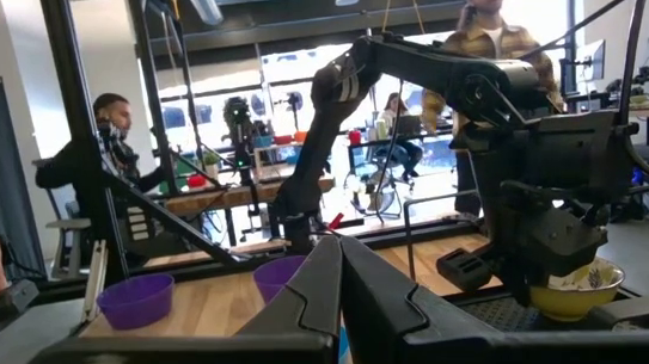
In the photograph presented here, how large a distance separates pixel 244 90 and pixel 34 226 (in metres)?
2.475

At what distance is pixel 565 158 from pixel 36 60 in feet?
14.157

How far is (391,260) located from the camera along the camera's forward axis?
28.19 inches

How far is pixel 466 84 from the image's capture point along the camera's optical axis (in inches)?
15.04

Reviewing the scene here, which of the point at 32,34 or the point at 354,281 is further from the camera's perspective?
the point at 32,34

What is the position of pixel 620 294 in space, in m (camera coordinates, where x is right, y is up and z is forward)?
(0.365, -0.139, 0.485)

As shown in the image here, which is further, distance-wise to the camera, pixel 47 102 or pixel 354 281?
pixel 47 102

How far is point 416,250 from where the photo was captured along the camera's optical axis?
760 millimetres

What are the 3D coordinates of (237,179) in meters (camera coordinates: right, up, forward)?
(-0.457, 0.012, 2.024)

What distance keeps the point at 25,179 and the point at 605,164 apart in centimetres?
413.4

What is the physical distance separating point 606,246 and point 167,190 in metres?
3.103

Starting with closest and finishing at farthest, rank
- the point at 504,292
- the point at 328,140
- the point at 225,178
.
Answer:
the point at 504,292, the point at 328,140, the point at 225,178

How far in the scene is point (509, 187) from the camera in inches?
14.72

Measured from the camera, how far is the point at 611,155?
0.315 metres

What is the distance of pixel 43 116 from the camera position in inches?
134.68

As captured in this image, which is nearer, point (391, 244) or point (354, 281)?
point (354, 281)

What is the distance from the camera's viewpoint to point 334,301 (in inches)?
2.71

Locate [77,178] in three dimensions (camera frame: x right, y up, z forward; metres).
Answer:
(-0.454, 0.007, 0.694)

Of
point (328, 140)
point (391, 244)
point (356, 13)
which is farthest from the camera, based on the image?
point (356, 13)

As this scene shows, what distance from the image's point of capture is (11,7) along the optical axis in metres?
3.230

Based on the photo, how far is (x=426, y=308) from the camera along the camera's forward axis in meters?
0.067

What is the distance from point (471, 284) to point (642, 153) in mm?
4065

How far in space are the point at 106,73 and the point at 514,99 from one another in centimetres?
435.0
